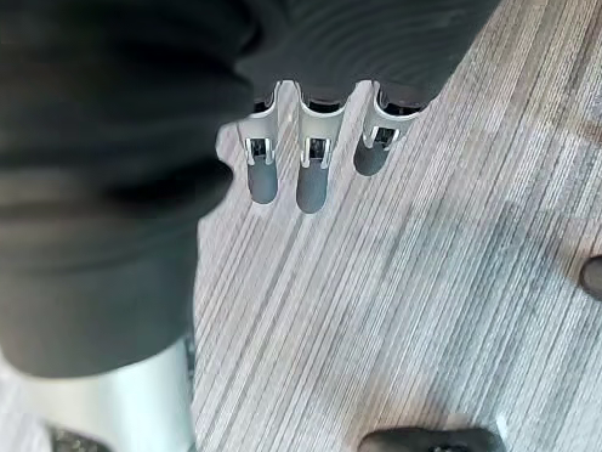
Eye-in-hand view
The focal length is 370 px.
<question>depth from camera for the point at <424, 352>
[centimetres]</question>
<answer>53.6</answer>
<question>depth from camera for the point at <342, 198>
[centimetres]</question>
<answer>57.2</answer>
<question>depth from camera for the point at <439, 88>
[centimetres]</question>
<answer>9.8</answer>
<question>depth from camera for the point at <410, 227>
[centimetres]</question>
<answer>55.5</answer>
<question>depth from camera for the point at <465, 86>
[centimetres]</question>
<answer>57.1</answer>
